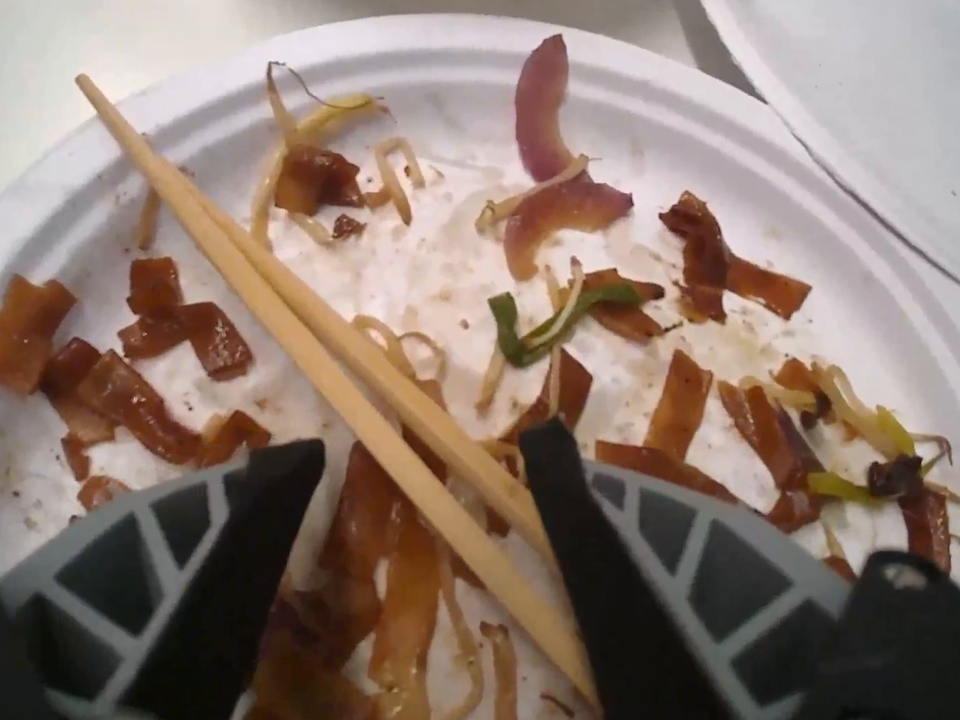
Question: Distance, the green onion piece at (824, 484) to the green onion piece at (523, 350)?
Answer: 7.7 centimeters.

